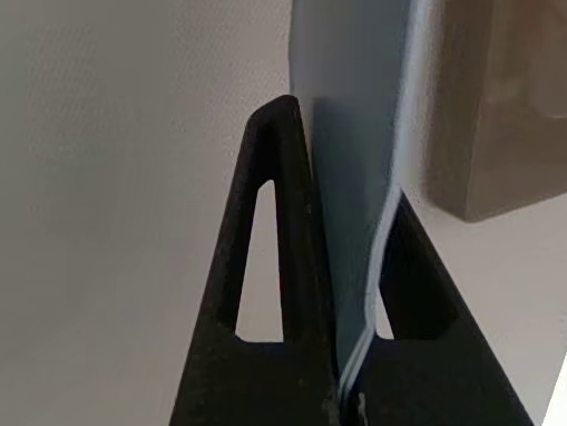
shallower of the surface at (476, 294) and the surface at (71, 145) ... the surface at (71, 145)
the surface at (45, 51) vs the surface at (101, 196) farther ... the surface at (101, 196)
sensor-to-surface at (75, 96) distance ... 0.170 metres
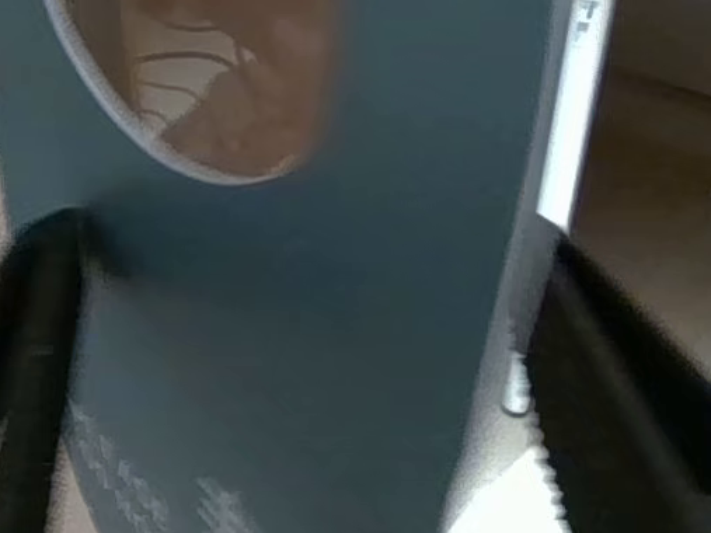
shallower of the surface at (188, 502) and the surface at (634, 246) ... the surface at (188, 502)
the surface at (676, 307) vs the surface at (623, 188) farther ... the surface at (623, 188)
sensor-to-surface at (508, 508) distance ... 1.280 metres
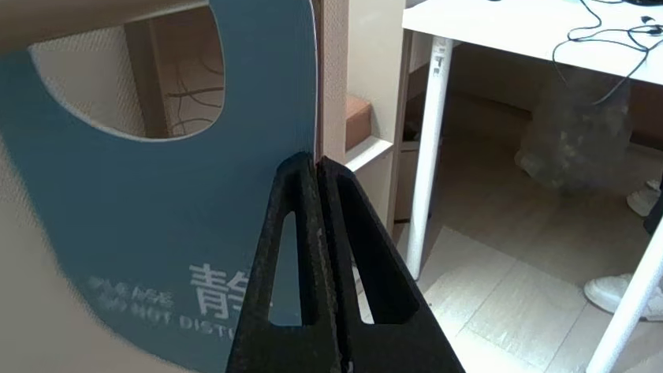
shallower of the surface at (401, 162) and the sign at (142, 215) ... the sign at (142, 215)
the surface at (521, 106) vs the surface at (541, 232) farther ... the surface at (521, 106)
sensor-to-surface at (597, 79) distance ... 1.590 metres
